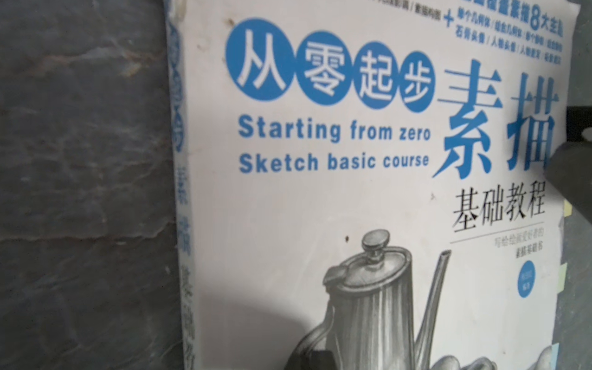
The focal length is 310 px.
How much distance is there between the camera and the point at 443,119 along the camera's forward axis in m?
0.113

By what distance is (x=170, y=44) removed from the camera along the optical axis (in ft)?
0.263

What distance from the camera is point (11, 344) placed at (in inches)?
2.89

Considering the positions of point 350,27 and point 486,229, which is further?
point 486,229

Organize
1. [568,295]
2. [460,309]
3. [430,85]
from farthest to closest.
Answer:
1. [568,295]
2. [460,309]
3. [430,85]

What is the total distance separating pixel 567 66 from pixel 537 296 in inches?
4.45

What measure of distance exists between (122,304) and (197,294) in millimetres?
20

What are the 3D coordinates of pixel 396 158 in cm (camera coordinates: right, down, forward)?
(3.4, -0.8, 10.5)

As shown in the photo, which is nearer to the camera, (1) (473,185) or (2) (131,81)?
(2) (131,81)

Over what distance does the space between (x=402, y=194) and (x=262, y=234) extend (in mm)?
52

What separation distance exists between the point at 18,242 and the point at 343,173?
0.083 m

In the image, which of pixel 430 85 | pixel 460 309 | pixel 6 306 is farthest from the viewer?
pixel 460 309

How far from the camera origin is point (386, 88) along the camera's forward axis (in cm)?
9.9

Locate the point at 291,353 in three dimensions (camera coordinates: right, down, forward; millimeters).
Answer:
(-1, 49, 95)

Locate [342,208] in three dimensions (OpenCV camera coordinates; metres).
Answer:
(0.015, 0.007, 0.098)

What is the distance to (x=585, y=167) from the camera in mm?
115

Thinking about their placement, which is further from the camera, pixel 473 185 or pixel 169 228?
pixel 473 185

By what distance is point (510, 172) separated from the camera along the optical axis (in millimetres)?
138

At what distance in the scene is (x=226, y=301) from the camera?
0.085 metres

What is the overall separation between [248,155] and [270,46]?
2.7 cm

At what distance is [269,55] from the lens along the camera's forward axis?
83 mm

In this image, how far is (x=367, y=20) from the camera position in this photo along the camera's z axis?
0.094m

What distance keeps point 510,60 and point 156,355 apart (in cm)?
16.4
